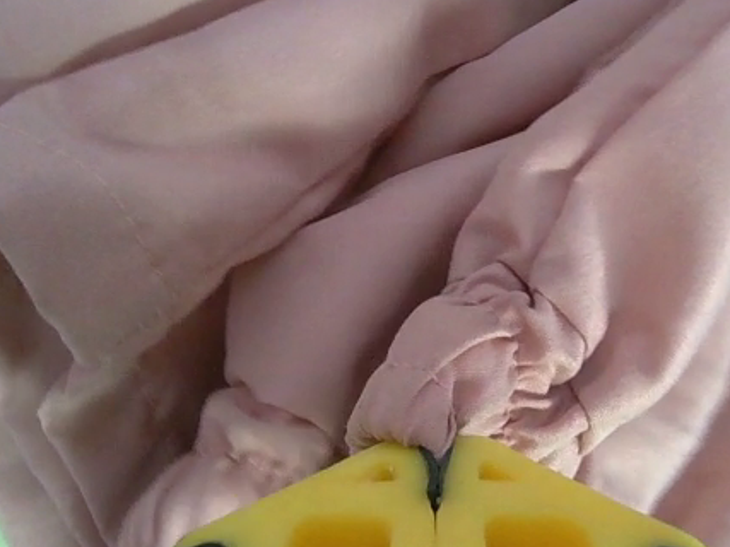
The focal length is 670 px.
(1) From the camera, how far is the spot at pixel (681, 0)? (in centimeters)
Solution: 12.6 cm
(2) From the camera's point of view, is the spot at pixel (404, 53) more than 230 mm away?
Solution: No
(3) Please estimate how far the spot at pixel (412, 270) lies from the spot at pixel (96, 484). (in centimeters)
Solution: 7.3 cm
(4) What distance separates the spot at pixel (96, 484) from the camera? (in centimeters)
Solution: 13.7 cm
